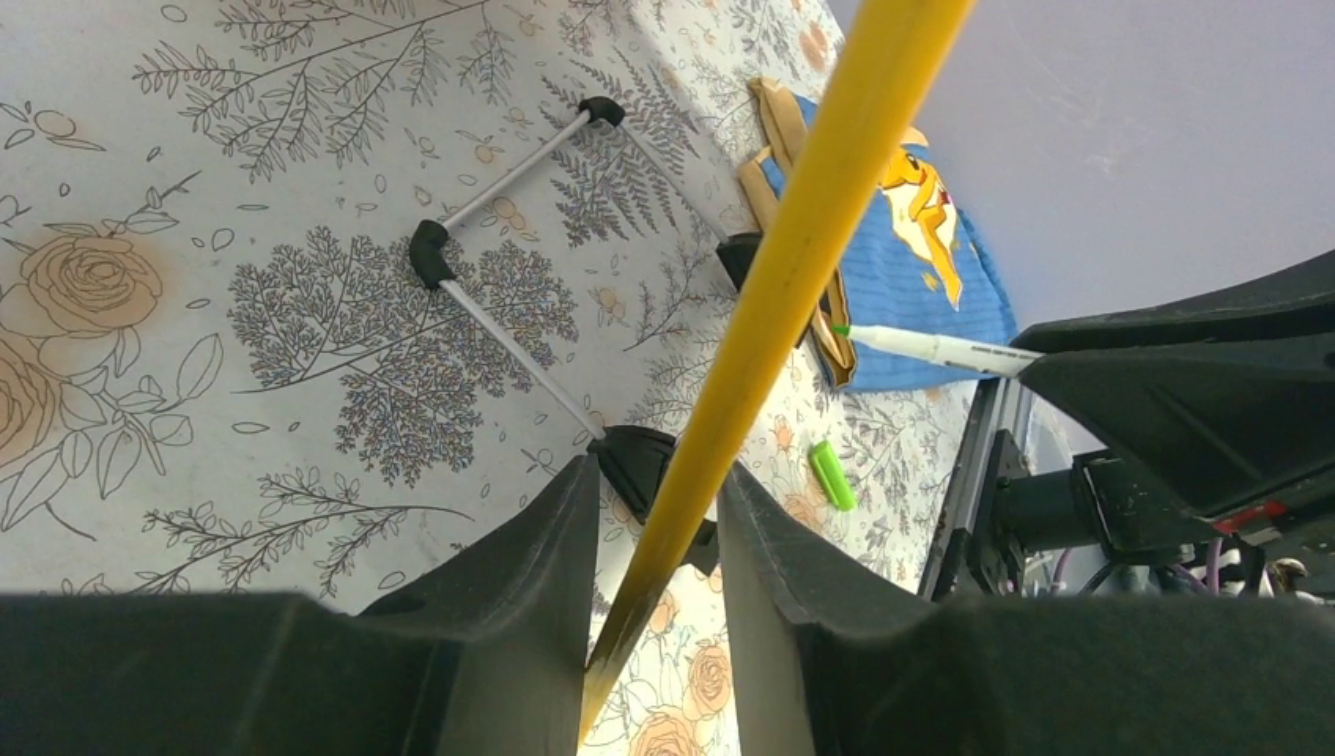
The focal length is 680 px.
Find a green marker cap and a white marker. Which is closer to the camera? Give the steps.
Green marker cap: pixel (827, 468), depth ≈ 38.9 cm
White marker: pixel (943, 350), depth ≈ 22.3 cm
Compare the depths: 22.3 < 38.9
Answer: white marker
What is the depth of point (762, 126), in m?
0.48
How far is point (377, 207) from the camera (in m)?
0.23
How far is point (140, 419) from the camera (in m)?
0.17
